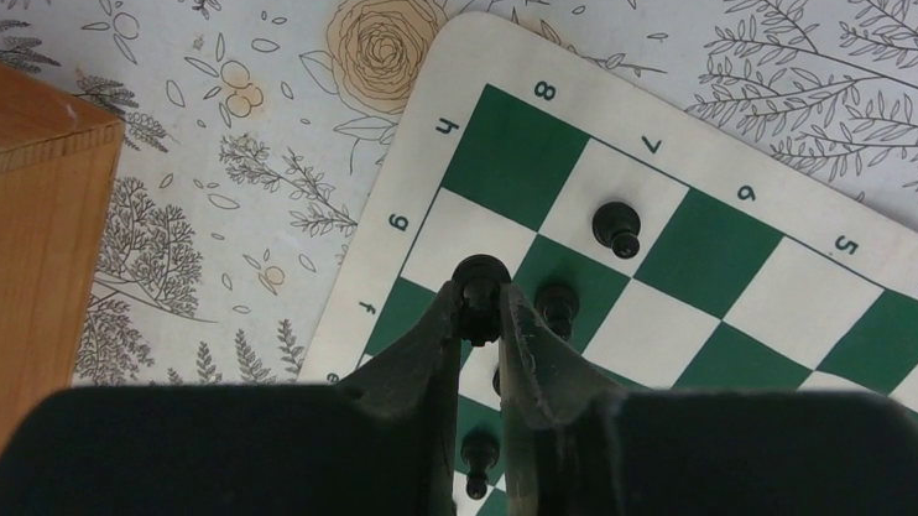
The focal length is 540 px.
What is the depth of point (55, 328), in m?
0.194
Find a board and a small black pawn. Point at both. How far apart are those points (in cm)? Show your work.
Board: pixel (780, 292), depth ≈ 18.5 cm
Small black pawn: pixel (616, 219), depth ≈ 17.3 cm
Gap across the image ≈ 6.5 cm
Depth gap = 18.5 - 17.3 = 1.2 cm
Distance = √(gap across the image² + depth gap²) = √(6.5² + 1.2²) = 6.6 cm
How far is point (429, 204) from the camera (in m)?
0.183
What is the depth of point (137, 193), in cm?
19.0
